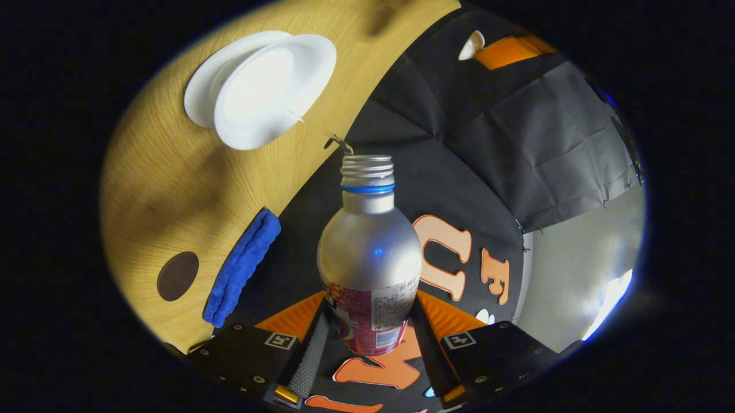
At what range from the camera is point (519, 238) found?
3.041 ft

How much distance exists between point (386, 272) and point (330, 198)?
43.3 cm

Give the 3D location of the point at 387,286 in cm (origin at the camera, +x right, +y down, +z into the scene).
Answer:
(0.9, 4.2, 8.3)

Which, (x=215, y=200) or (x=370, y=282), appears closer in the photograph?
(x=370, y=282)

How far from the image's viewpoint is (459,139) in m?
0.656

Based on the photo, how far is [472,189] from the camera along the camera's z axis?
0.683 m

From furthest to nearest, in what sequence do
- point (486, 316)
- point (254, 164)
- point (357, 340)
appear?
point (486, 316)
point (254, 164)
point (357, 340)

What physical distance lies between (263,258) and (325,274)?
0.390 m

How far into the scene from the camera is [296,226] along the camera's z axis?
45.3 cm

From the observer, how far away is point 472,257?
2.020 ft

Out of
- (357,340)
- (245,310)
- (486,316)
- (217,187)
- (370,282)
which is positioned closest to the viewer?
(370,282)

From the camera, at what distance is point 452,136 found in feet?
2.143

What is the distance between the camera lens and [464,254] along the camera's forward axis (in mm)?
599

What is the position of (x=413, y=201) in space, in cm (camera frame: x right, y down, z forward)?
(14.4, -3.7, 57.7)

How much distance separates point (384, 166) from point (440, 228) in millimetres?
564

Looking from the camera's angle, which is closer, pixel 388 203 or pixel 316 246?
pixel 388 203

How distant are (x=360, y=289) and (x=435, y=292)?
1.677ft

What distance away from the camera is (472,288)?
22.24 inches

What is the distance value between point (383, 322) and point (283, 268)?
0.379 m

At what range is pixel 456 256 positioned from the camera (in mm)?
574

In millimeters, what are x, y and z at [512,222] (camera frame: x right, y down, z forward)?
(887, 77, 876)

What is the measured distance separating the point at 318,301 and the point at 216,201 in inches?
6.57

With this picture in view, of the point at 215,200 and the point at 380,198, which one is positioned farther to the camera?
the point at 215,200
